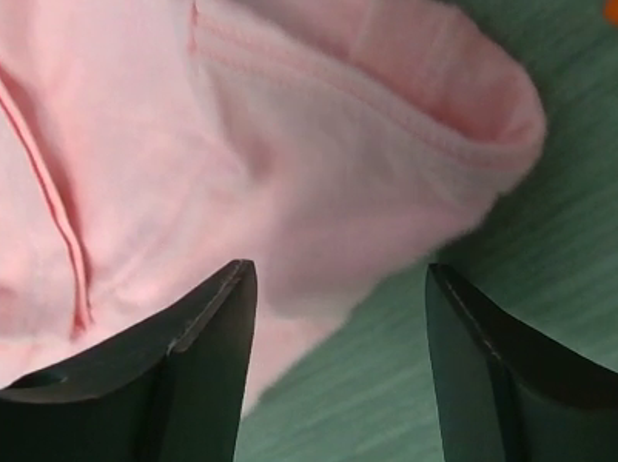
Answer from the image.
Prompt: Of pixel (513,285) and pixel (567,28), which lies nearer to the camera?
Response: pixel (567,28)

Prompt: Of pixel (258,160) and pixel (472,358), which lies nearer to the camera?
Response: pixel (472,358)

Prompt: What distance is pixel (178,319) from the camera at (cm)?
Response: 10.6 cm

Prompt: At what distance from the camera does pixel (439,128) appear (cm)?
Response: 12.3 cm

